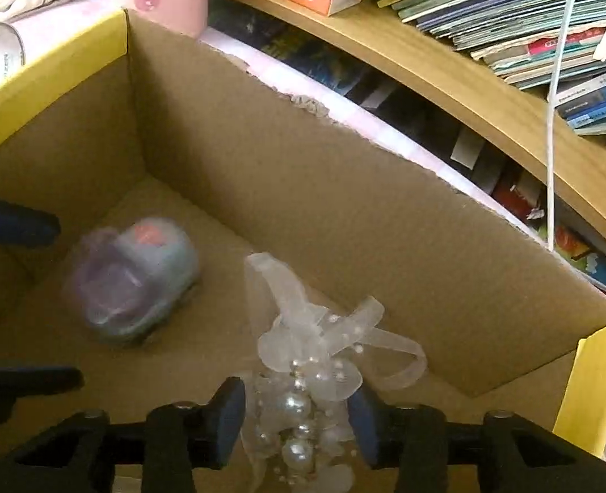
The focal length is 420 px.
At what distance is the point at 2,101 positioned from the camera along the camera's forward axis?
4.98 inches

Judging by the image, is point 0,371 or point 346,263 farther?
point 346,263

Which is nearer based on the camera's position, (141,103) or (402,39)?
(141,103)

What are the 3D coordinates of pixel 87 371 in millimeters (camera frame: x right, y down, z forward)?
(-107, 60, 184)

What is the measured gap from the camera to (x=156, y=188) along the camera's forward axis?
0.242m

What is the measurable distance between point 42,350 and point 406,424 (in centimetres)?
18.6

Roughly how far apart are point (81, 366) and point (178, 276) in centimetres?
7.1

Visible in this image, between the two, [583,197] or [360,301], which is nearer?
[360,301]

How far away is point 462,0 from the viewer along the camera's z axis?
0.281 metres

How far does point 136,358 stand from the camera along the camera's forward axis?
7.55 inches

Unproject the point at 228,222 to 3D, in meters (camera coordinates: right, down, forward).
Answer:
(-0.040, -0.013, 0.227)

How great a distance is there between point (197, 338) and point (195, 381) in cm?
2.2

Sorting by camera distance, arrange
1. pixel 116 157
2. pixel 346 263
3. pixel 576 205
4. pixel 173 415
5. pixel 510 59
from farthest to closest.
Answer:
pixel 510 59
pixel 576 205
pixel 116 157
pixel 346 263
pixel 173 415

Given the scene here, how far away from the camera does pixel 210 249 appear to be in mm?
226

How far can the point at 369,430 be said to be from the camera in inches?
3.74

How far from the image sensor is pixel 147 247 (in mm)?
176

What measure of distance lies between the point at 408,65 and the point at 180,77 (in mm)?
196

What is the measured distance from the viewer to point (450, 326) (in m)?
0.172

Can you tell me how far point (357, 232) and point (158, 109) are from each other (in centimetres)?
11.1

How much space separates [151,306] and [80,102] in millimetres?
99

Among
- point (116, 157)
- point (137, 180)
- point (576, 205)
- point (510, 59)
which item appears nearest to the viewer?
point (116, 157)

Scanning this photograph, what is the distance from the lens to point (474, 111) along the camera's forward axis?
0.919 feet

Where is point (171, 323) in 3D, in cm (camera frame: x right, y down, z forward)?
(-6.6, 3.8, 20.3)
